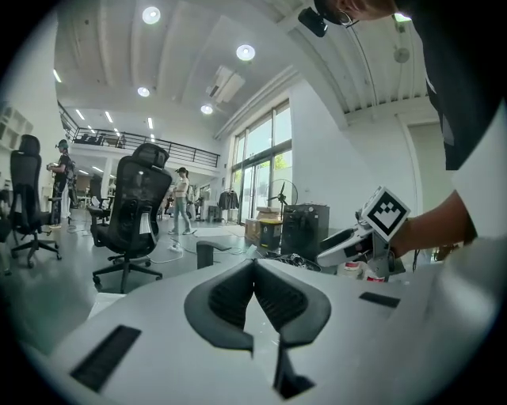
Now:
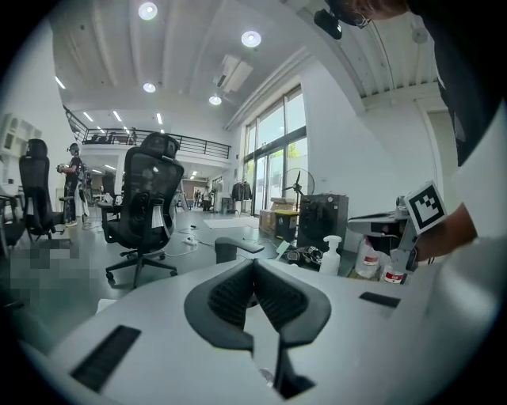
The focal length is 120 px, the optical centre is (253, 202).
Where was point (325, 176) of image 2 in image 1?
[308, 186]
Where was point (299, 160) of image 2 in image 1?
[284, 171]
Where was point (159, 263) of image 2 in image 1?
[145, 269]
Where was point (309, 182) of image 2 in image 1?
[293, 192]
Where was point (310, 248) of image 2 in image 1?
[292, 255]
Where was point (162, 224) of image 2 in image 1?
[149, 230]
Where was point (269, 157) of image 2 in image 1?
[256, 168]
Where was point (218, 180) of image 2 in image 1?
[205, 188]
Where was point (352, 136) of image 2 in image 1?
[334, 149]
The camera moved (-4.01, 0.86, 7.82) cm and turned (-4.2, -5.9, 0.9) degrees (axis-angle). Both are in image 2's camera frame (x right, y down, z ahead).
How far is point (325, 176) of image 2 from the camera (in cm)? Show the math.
Same point in image 1: (308, 186)
Lens distortion: too large to triangulate
Depth: about 229.1 cm
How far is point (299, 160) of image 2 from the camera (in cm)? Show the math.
Same point in image 1: (284, 171)
Lens distortion: small
Corrected for the turn = (284, 171) rotated by (4.2, 5.9, -0.9) degrees = (298, 160)
Parallax in x = 298 - 299 = -1 px, too small to triangulate
Depth: about 325.1 cm
